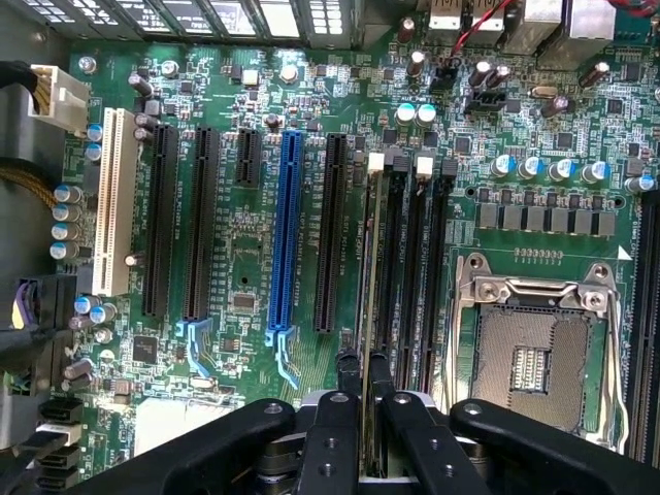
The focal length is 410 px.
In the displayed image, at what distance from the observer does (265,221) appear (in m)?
0.194

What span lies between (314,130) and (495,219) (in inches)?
3.64

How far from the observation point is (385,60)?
0.189 meters

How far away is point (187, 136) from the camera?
19.5 cm

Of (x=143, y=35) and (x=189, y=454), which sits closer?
(x=189, y=454)

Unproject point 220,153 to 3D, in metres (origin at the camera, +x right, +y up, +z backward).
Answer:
(-0.052, 0.048, -0.194)

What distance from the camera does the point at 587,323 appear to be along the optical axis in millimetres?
181

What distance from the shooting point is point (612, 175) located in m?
0.182

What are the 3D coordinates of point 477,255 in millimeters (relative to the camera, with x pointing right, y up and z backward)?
(68, -1, -185)

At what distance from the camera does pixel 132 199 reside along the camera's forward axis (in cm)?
19.4

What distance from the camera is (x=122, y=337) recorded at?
0.651 ft

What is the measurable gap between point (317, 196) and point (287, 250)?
30mm

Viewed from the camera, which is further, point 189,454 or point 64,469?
point 64,469

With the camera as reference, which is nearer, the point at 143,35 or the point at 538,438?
the point at 538,438

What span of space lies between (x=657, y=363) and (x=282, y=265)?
174 mm

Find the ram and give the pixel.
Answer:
(365,257)

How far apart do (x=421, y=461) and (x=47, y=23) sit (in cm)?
23.4

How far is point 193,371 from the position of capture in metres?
0.196
